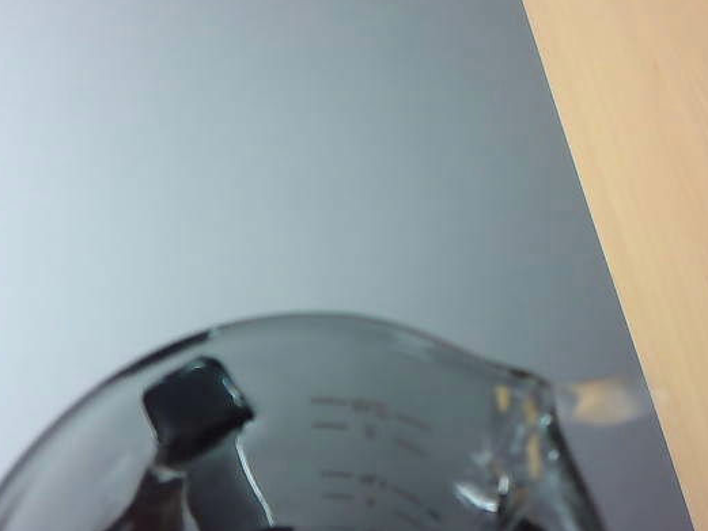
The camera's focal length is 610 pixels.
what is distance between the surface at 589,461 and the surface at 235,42 57.0 cm
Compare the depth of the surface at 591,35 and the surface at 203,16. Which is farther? the surface at 203,16
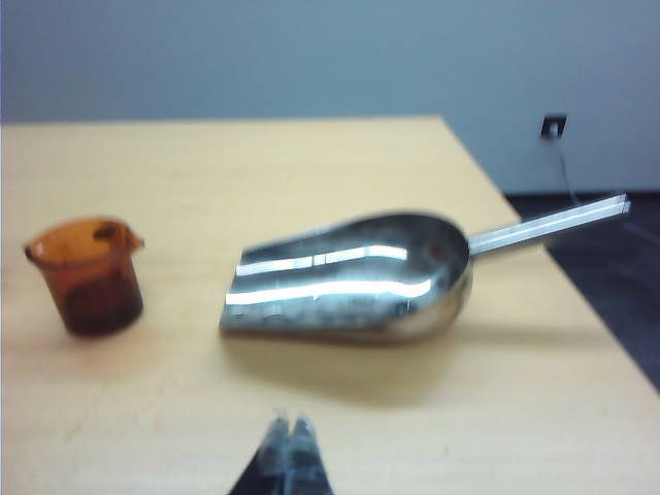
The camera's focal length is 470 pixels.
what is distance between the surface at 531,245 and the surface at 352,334 12.8 cm
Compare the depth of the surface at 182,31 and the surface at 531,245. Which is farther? the surface at 182,31
